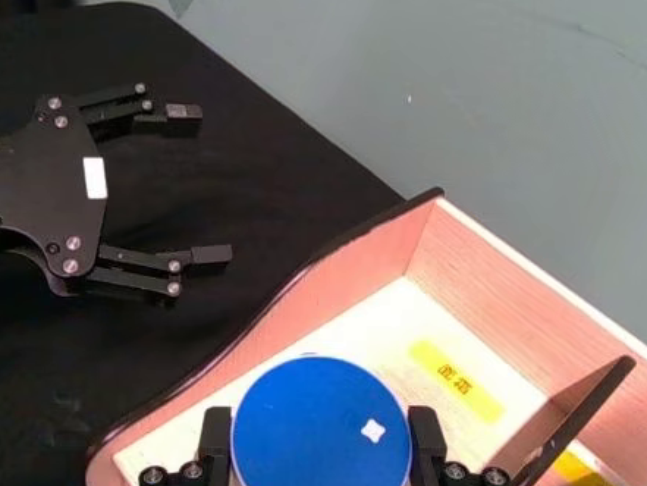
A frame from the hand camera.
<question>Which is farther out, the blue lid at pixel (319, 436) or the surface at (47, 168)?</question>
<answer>Farther: the surface at (47, 168)</answer>
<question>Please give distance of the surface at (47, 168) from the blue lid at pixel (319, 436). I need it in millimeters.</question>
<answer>I'd say 166 mm.</answer>
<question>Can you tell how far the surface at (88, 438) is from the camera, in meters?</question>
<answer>Maybe 0.298 m.</answer>
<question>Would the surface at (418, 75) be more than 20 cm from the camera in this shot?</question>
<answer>Yes</answer>
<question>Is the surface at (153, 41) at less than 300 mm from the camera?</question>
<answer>No</answer>
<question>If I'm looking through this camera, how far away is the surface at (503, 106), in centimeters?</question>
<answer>Looks like 41.5 cm.</answer>
